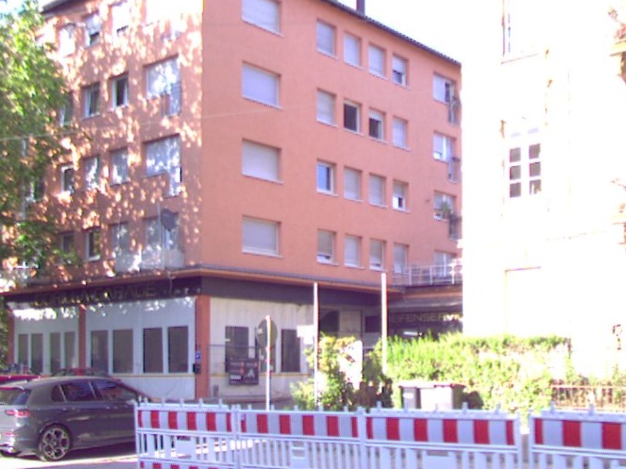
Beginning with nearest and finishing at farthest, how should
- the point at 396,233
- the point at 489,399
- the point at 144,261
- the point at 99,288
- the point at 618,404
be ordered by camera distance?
the point at 618,404
the point at 489,399
the point at 144,261
the point at 99,288
the point at 396,233

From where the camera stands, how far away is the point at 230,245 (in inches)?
1358

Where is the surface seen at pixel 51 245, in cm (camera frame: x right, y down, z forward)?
(-991, 47, 3609)

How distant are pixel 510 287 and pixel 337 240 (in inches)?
595

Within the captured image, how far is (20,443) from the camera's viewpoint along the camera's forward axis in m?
16.2

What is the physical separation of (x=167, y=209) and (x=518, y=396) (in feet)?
57.9

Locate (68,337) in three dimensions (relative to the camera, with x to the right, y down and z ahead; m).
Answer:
(-11.51, 4.71, 44.32)

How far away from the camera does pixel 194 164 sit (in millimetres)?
33866

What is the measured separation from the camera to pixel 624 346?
20.7 metres

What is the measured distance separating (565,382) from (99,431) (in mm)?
9727

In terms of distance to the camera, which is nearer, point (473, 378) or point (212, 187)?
point (473, 378)

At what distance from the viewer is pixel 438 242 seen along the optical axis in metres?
45.7

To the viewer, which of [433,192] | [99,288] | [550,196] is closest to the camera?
[550,196]

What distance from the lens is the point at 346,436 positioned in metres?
11.0

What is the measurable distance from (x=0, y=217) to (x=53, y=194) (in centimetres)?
478

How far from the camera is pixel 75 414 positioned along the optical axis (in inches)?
662

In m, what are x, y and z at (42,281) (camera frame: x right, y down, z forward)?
(-11.29, 1.96, 39.52)

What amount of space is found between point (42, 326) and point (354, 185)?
1460 centimetres

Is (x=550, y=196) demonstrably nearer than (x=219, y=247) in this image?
Yes

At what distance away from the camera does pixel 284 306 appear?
121ft

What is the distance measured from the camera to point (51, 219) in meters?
36.5

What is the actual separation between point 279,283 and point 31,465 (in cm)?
2086

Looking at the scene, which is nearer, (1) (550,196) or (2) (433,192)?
(1) (550,196)
